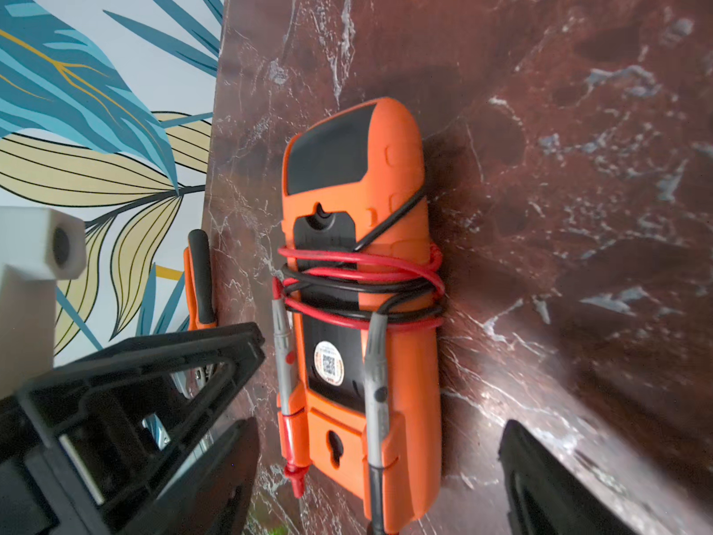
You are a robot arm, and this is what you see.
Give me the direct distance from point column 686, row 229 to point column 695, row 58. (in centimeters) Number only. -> 4.5
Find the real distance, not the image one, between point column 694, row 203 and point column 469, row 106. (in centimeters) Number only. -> 8.3
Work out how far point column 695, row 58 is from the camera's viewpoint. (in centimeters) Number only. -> 7.8
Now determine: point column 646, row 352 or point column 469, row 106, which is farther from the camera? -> point column 469, row 106
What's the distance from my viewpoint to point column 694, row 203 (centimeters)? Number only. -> 8.0
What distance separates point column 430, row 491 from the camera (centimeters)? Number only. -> 12.7
